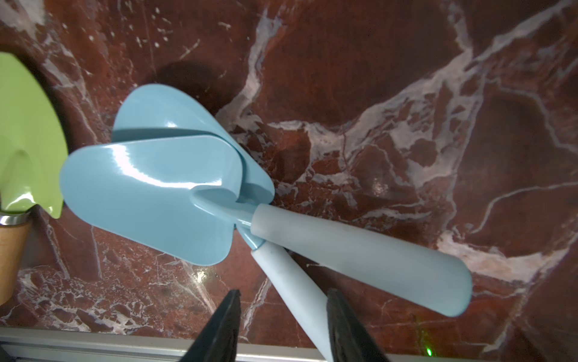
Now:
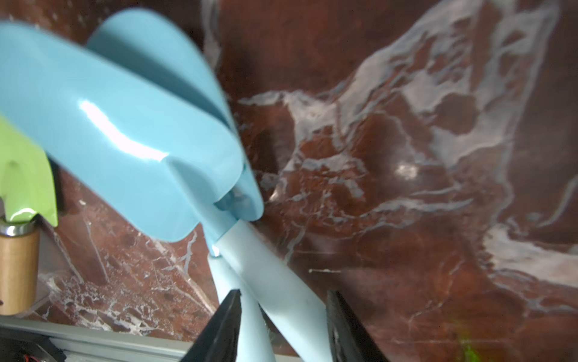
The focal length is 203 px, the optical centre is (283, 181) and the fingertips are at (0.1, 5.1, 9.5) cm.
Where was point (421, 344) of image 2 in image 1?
[390, 327]
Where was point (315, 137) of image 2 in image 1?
[325, 158]
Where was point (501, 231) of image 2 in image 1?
[448, 236]
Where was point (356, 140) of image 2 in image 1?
[355, 163]
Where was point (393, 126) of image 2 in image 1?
[382, 156]
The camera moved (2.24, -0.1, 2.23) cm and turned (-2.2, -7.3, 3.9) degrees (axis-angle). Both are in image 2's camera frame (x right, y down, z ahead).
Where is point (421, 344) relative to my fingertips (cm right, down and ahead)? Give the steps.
Match in image 1: (390, 327)
Lens distortion: small
Without the rotation = (390, 327) rotated by (2.2, 7.3, -3.9) degrees = (432, 318)
Shift in y = 318 - 344 = -26 px
Pixels from centre = 318 - 181 = 137 px
Depth = (focal length × move down - pixels from centre × move ahead) / shift = (203 × (-0.1) - 137 × 2.23) / (-26) = (-20.3 - 305.51) / (-26) = -325.81 / (-26) = 12.5 cm
Right of the camera ≈ 8.6 cm
Down from the camera ≈ 9.3 cm
Offset = (right, down, depth) - fingertips = (8.6, 9.3, 12.5) - (0.1, 5.1, 9.5) = (8.5, 4.2, 3.0) cm
Between the fingers? no
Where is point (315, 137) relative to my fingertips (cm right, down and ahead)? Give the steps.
Match in image 1: (325, 158)
Lens distortion: small
Without the rotation = (325, 158) rotated by (2.2, 7.3, -3.9) degrees = (351, 145)
Shift in x = 351 - 315 = 36 px
Pixels from centre = 351 - 283 = 68 px
Depth = (focal length × move right - pixels from centre × move ahead) / shift = (203 × 2.24 - 68 × 2.23) / 36 = (454.72 - 151.64) / 36 = 303.08 / 36 = 8.4 cm
Right of the camera = (x - centre x) × depth / focal length = (315 - 283) × 8.4 / 203 = 1.3 cm
Down from the camera = (y - centre y) × depth / focal length = (137 - 181) × 8.4 / 203 = -1.8 cm
Offset = (right, down, depth) - fingertips = (1.3, -1.8, 8.4) - (0.1, 5.1, 9.5) = (1.2, -6.9, -1.1) cm
Between the fingers? no
